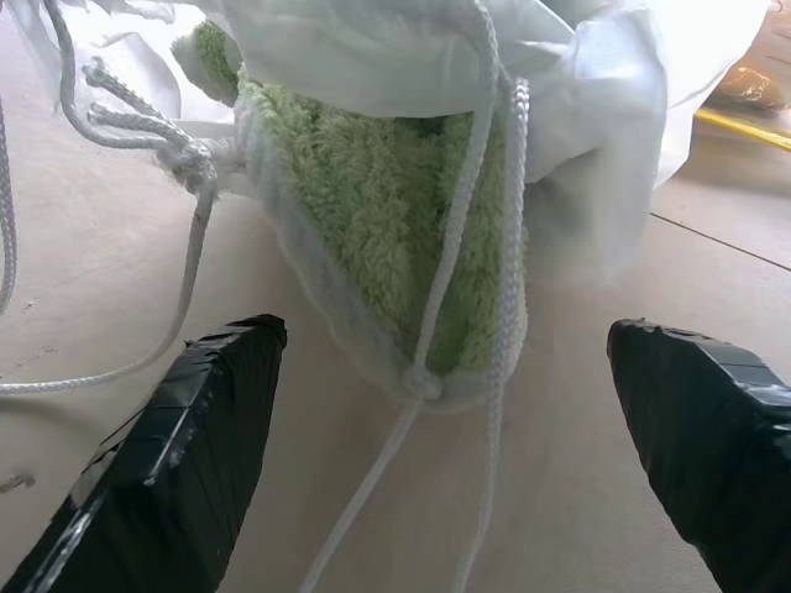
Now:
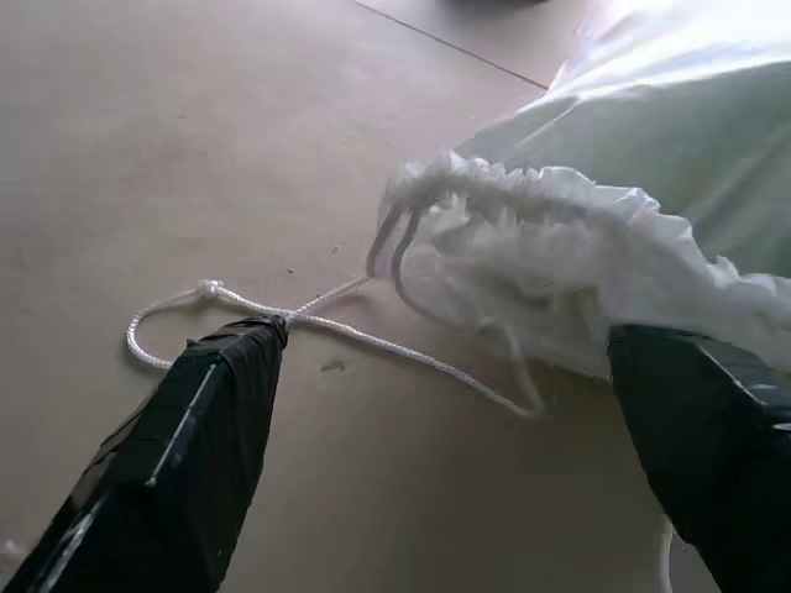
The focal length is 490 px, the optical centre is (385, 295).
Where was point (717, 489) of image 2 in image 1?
on the gripper
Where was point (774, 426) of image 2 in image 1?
on the gripper
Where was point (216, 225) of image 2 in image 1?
out of view
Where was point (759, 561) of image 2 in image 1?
on the gripper
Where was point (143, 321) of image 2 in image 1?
out of view
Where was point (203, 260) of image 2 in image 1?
out of view
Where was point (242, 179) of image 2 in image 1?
out of view
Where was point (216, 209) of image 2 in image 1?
out of view
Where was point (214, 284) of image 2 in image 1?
out of view
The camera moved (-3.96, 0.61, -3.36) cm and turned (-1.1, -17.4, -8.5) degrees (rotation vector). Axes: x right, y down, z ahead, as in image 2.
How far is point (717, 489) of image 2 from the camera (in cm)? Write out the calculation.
Same point in image 1: it moves with the camera, so can't triangulate
Depth ≈ 6.5 cm
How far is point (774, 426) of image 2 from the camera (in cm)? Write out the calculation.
Same point in image 1: it moves with the camera, so can't triangulate
Depth ≈ 5.8 cm
